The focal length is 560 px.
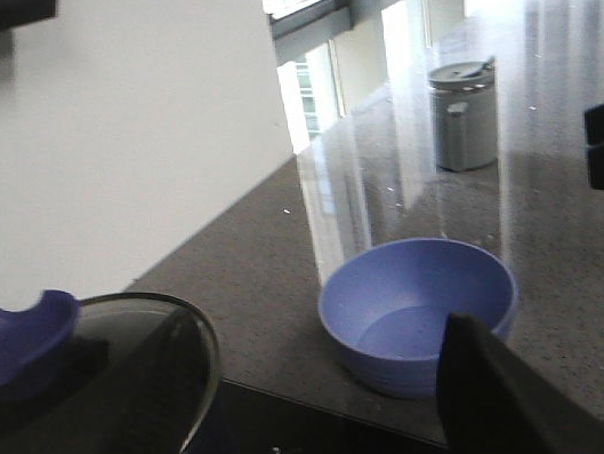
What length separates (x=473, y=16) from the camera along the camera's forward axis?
149.5 centimetres

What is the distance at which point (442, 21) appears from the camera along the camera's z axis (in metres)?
2.194

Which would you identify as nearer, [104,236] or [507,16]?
[104,236]

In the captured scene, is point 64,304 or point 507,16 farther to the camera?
point 507,16

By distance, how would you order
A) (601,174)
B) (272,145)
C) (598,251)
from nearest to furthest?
(601,174), (598,251), (272,145)

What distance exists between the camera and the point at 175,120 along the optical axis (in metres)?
0.659

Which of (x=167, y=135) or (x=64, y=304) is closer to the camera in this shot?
(x=64, y=304)

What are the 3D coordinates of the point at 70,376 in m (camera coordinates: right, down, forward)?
(-0.104, 0.067, 0.265)

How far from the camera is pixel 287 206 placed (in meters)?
0.727

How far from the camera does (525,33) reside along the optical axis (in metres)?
1.244

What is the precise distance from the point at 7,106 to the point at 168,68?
0.633ft

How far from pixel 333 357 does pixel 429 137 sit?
466 millimetres

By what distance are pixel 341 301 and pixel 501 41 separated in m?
0.985

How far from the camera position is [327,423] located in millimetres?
416

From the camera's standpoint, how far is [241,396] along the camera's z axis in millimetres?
456

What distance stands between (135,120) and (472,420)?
577 millimetres

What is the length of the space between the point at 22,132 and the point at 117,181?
11.3 cm

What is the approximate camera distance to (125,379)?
0.278ft

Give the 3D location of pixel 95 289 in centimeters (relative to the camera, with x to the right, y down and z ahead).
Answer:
(-21.4, 6.4, 60.1)

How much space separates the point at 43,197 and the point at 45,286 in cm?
8.5

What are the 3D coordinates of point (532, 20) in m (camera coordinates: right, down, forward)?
(0.567, -0.508, 1.346)

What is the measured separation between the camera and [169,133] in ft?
2.149

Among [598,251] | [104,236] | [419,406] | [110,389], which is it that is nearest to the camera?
[110,389]
